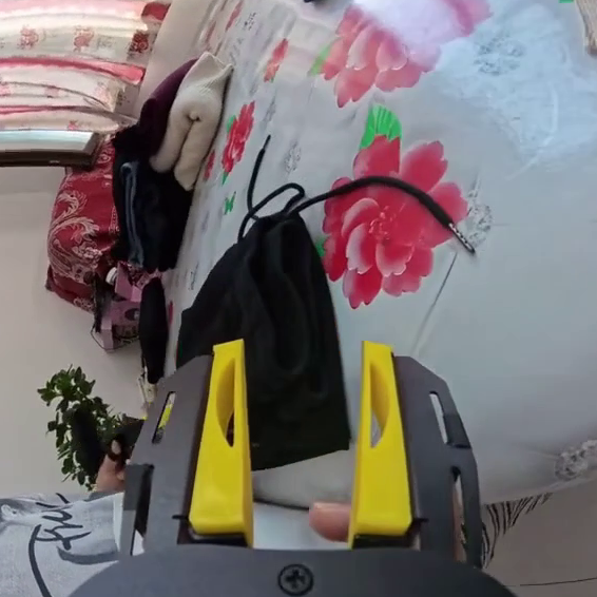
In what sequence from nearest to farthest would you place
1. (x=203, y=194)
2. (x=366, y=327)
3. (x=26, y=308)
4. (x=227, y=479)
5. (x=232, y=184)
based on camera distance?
(x=227, y=479)
(x=366, y=327)
(x=232, y=184)
(x=203, y=194)
(x=26, y=308)

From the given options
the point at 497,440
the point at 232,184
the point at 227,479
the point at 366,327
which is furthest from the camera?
the point at 232,184

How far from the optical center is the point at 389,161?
18.6 cm

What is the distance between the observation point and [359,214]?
207mm

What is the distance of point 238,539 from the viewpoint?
0.167 ft

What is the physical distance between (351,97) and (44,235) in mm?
1845

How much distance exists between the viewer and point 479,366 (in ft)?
0.40

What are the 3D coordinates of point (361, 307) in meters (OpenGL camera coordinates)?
(0.041, -0.005, -0.194)

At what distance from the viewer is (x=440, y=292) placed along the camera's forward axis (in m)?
0.14

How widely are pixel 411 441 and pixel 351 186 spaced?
0.19 meters

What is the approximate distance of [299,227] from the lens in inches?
9.63

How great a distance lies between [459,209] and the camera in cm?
14.1

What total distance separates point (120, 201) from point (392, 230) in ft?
2.39

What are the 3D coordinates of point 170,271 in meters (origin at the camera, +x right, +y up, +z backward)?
(-0.401, 0.095, -0.892)

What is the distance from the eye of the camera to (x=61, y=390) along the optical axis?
681mm

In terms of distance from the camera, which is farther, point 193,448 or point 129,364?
point 129,364

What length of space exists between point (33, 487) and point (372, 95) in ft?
4.70

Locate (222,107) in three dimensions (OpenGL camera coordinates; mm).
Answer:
(-159, 429, -584)

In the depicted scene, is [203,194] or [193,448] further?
[203,194]

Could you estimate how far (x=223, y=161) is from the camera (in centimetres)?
51.8

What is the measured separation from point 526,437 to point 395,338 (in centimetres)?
8.8

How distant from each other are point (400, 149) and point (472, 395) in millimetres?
152

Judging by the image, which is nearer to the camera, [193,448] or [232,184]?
[193,448]
